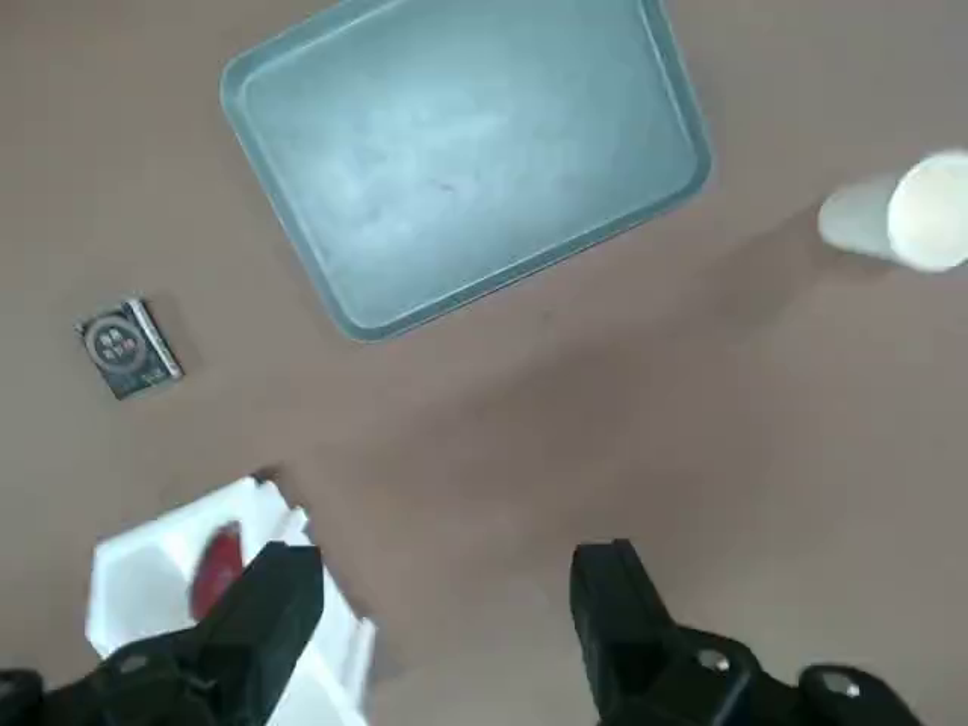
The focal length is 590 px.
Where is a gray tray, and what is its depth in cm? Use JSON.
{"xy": [442, 147], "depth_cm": 48.4}
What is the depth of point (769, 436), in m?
0.554
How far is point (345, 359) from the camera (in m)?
0.525
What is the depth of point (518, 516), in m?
0.565
